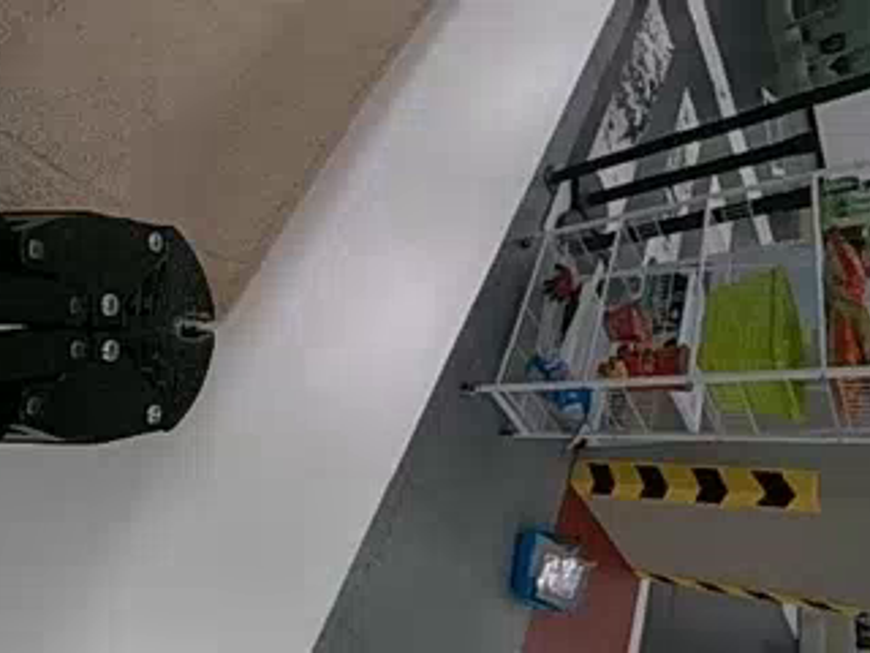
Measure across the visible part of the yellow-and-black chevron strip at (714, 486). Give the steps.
True span: about 80.3 cm
Opposite edges: (572, 478), (816, 492)
Apparent span = sqrt((816 - 572)^2 + (492 - 478)^2) = 244 px
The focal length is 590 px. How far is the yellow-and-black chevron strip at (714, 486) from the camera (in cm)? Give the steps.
Depth = focal length * true span / apparent span = 590 * 80.3 / 244 = 194.2 cm
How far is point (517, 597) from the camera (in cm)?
188.5
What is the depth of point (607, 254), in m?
2.51
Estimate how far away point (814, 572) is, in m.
2.06
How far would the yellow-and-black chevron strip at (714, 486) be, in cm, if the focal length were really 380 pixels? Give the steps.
Depth = focal length * true span / apparent span = 380 * 80.3 / 244 = 125.1 cm
